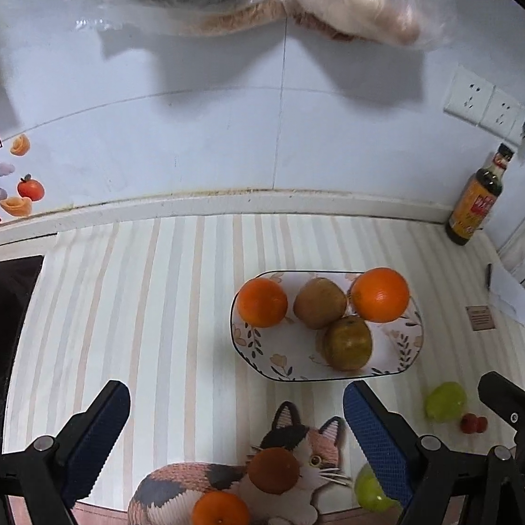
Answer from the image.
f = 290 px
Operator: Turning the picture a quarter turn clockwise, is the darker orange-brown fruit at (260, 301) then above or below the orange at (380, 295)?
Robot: above
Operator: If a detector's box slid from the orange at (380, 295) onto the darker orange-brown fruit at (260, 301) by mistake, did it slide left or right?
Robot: left
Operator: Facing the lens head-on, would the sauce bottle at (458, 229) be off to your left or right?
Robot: left
